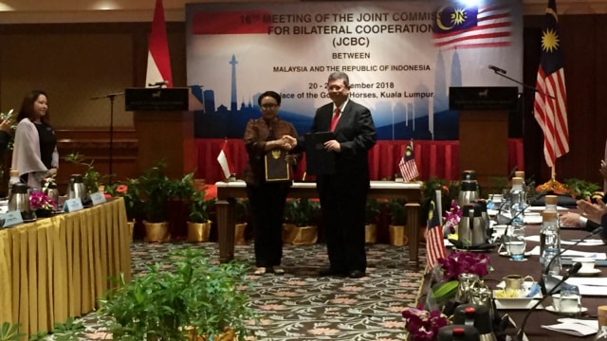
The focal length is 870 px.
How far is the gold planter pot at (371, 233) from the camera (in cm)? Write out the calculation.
Endpoints: (370, 223), (370, 243)
Physical span ≈ 19.8 cm
Span in the image = 243 - 223 = 20 px
Depth = focal length · physical span / span in the image = 870 · 19.8 / 20 = 861.3 cm
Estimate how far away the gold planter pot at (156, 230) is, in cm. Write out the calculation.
Endpoints: (145, 232), (169, 232)
Physical span ≈ 24.0 cm
Span in the image = 169 - 145 = 24 px
Depth = focal length · physical span / span in the image = 870 · 24.0 / 24 = 870.0 cm
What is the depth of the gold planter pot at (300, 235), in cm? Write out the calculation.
Endpoints: (283, 234), (317, 236)
Physical span ≈ 33.8 cm
Span in the image = √((317 - 283)² + (236 - 234)²) = 34 px
Depth = focal length · physical span / span in the image = 870 · 33.8 / 34 = 864.9 cm
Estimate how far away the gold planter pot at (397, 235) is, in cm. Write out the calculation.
Endpoints: (397, 225), (397, 246)
Physical span ≈ 20.3 cm
Span in the image = 246 - 225 = 21 px
Depth = focal length · physical span / span in the image = 870 · 20.3 / 21 = 841.0 cm
